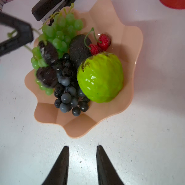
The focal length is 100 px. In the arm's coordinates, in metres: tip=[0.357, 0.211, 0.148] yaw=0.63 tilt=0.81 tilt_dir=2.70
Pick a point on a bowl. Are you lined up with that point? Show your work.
Bowl: at (79, 128)
Spot straight below the gripper: (111, 132)
Gap right in the image ≈ -0.042 m
Gap up in the image ≈ 0.011 m
Image right, in the arm's axes = (cos(yaw), sin(yaw)) = (cos(0.63), sin(0.63)) = (0.808, 0.589)
Image up, in the arm's axes = (-sin(yaw), cos(yaw)) = (-0.589, 0.808)
Move = gap right · image right + gap up · image up = -0.042 · (0.808, 0.589) + 0.011 · (-0.589, 0.808) = (-0.040, -0.016) m
Goal = tip + move = (0.357, 0.211) + (-0.040, -0.016) = (0.317, 0.195) m
Length of the move = √((-0.040)² + (-0.016)²) = 0.043 m
Lined up (within 0.02 m)? 0.043 ≥ 0.02, so no
